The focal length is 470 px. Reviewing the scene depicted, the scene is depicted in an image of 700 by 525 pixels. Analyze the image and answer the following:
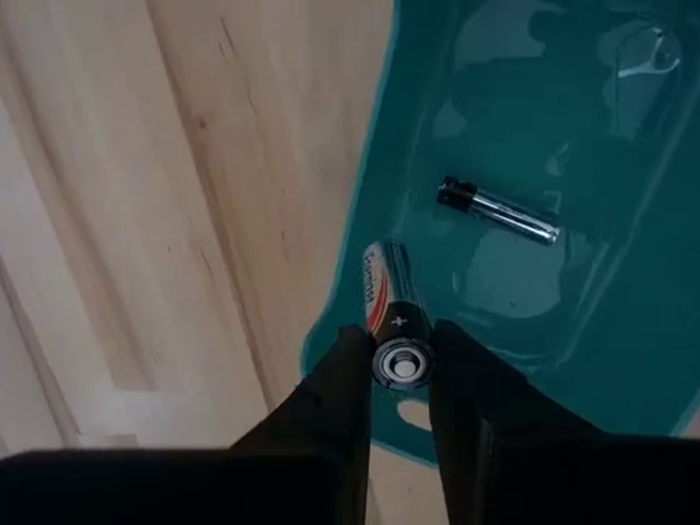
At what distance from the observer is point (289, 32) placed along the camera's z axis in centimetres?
17.4

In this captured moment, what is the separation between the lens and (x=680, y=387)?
126mm

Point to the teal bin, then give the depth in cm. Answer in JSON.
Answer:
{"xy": [686, 277], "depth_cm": 13.3}

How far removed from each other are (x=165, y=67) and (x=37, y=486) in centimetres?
19.0

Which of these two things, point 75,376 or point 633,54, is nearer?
point 633,54

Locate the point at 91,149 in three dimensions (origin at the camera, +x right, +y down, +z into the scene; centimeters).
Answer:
(-11.9, -5.2, 21.3)

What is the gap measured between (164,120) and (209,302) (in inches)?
3.31

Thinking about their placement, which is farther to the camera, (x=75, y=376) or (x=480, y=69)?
(x=75, y=376)

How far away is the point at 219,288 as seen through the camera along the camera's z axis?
21.9cm

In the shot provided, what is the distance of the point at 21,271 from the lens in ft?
0.820

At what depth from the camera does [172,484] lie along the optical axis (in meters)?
0.035

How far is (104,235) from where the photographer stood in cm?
22.7

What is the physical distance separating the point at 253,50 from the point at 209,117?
0.033m

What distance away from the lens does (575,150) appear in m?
0.159

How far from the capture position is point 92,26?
0.634ft

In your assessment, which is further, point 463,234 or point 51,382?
point 51,382

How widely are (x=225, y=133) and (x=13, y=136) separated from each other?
4.51 inches

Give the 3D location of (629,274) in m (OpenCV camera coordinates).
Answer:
(0.093, 0.004, 0.158)
